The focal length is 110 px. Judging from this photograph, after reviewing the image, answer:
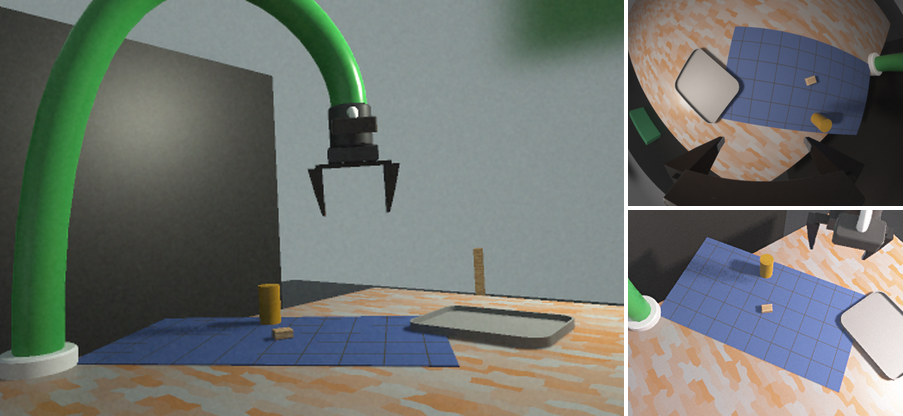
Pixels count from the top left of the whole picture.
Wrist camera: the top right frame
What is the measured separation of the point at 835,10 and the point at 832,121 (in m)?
0.39

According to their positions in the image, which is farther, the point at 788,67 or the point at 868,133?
the point at 868,133

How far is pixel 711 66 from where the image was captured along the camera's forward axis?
0.28 m

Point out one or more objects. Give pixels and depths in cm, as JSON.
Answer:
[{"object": "block", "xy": [810, 80], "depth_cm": 27.0}, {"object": "cylinder", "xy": [821, 122], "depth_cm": 23.9}, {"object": "tray", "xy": [706, 86], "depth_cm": 28.5}]

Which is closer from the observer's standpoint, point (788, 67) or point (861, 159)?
point (788, 67)

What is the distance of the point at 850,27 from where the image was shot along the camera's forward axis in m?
0.25

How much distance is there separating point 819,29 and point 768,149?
40.1 cm

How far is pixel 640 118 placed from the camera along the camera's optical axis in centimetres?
90.4

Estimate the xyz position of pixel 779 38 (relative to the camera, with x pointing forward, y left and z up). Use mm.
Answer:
(263, -39, 175)

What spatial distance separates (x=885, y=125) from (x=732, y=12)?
0.84 meters

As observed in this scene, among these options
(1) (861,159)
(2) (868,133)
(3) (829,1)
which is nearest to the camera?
(3) (829,1)

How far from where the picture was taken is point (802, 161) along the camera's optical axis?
0.74 m

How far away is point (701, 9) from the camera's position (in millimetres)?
241

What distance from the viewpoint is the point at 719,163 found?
0.34m

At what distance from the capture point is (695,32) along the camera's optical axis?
258 mm

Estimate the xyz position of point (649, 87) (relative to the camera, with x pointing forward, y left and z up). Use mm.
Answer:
(290, 501, 66)

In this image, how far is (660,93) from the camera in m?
0.29

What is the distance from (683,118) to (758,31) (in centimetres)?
36.5
